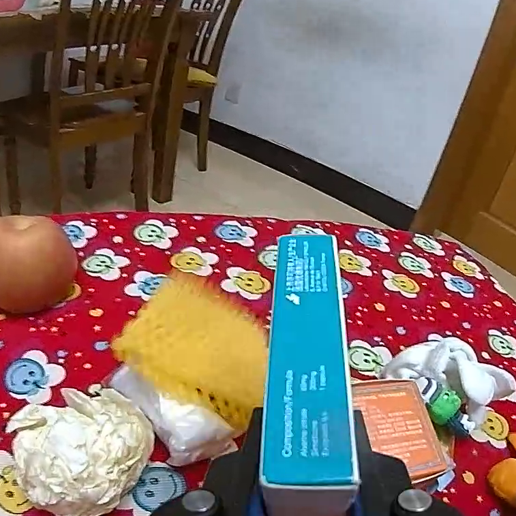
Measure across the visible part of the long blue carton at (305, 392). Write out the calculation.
Real size ≈ 1.8 cm
Edges: (265, 392), (350, 392)
Apparent size = 350 - 265 = 85 px
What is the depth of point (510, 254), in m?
1.774
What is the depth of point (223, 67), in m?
1.899
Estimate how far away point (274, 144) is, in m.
1.950
